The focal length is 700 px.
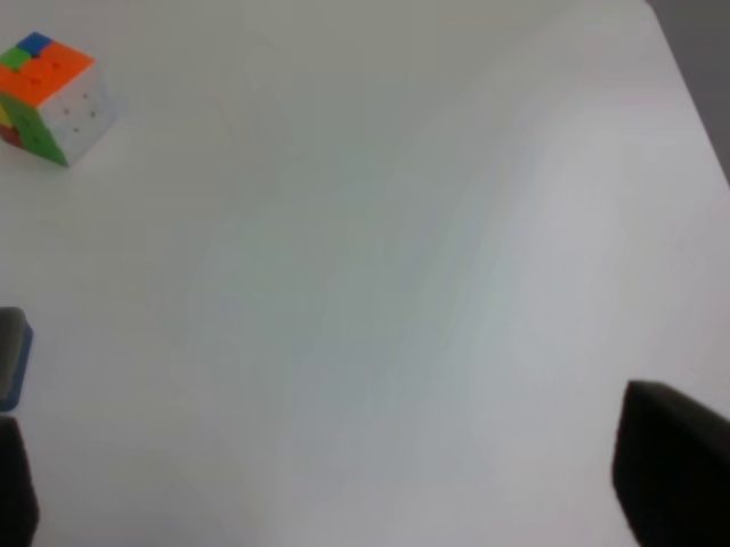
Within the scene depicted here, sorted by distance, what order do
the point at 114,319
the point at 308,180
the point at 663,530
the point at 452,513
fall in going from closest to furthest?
the point at 663,530 → the point at 452,513 → the point at 114,319 → the point at 308,180

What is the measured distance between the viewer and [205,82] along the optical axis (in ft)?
1.70

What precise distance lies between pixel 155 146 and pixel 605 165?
311 millimetres

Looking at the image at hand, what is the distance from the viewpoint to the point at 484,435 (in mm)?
379

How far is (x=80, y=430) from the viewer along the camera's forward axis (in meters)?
0.37

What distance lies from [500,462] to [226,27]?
392 mm

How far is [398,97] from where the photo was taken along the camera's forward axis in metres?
0.52

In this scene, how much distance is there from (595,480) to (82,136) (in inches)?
14.96

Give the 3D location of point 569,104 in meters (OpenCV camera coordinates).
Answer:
(0.147, -0.137, 0.524)

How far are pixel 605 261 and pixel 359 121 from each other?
196 millimetres

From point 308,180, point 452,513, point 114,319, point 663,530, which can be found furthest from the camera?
point 308,180

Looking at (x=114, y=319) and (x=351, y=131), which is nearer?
(x=114, y=319)

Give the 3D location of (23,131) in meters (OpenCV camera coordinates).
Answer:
(-0.223, -0.100, 0.451)

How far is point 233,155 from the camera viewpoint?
0.48 meters

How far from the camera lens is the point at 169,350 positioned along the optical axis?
15.65 inches

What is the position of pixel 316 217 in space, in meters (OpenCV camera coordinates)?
(-0.036, -0.046, 0.455)

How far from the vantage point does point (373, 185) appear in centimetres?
47.2

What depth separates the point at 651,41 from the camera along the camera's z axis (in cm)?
56.9

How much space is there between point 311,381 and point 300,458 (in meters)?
0.04

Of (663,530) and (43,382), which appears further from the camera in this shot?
(43,382)

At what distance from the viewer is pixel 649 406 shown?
0.11 m

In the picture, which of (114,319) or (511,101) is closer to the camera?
(114,319)

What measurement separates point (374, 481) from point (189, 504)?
93 mm
